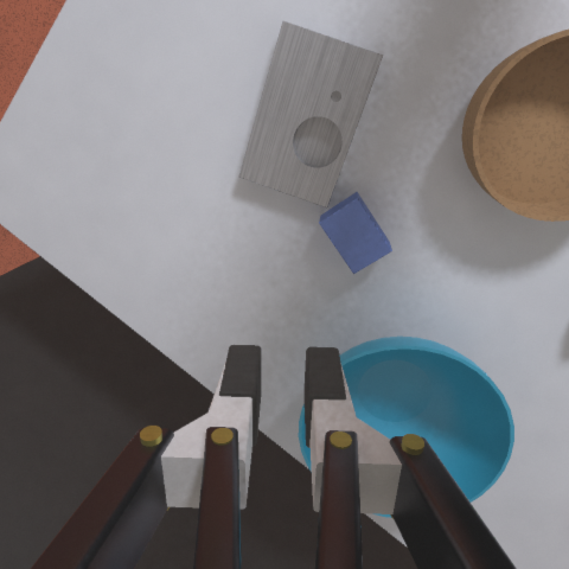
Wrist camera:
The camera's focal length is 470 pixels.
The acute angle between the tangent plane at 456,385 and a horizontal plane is 43 deg.
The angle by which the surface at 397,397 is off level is 0 deg.
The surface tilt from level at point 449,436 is 50 deg.
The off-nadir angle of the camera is 22 deg.
